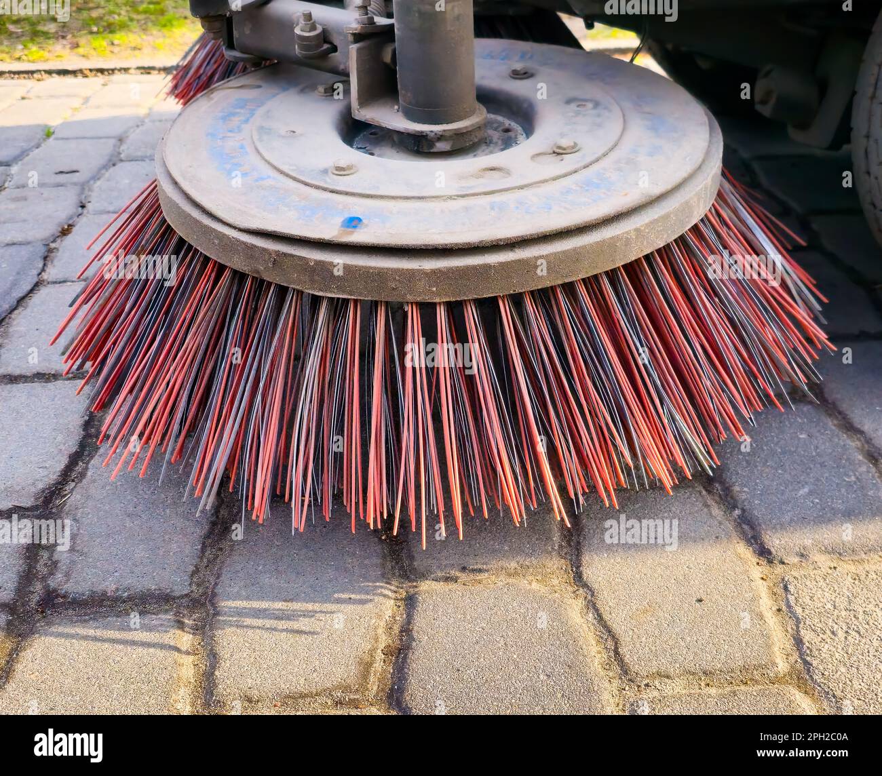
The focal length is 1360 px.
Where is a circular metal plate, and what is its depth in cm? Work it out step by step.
Location: (447, 261)
Opposite edges: (187, 239), (707, 208)
Apparent size = √((707 - 187)² + (239 - 208)²) = 521 px
Actual size ≈ 48.3 cm
Depth = focal length · actual size / apparent size = 1360 · 48.3 / 521 = 126.1 cm
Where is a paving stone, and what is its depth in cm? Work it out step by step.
Location: (500, 652)
Opposite edges: (412, 641), (597, 662)
Apparent size = √((597 - 412)² + (662 - 641)²) = 186 px
Actual size ≈ 17.0 cm
Depth = focal length · actual size / apparent size = 1360 · 17.0 / 186 = 124.3 cm
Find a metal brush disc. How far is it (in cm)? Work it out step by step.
Location: (452, 207)
Opposite edges: (161, 194), (717, 163)
Apparent size = √((717 - 161)² + (194 - 163)²) = 557 px
Actual size ≈ 54.6 cm
Depth = focal length · actual size / apparent size = 1360 · 54.6 / 557 = 133.3 cm
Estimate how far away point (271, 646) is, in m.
1.250
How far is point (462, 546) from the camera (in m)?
1.355
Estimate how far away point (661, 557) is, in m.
1.333
